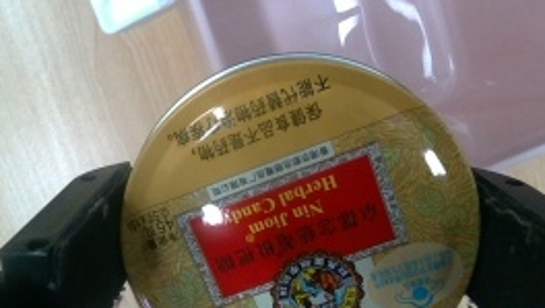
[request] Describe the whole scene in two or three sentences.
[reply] A round gold tin of Nin Jiom Herbal Candy, seen upside down, sits between two black gripper fingers. Behind it are a light wood-grain surface and a shiny pinkish tray-like object, with part of a whitish object at the top left.
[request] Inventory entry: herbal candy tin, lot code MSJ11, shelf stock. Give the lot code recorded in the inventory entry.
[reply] MSJ11
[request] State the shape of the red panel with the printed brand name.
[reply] Rectangular
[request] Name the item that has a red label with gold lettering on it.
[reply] A tin of herbal candy
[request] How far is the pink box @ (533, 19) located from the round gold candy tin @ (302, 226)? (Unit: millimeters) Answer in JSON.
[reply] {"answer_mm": 195}
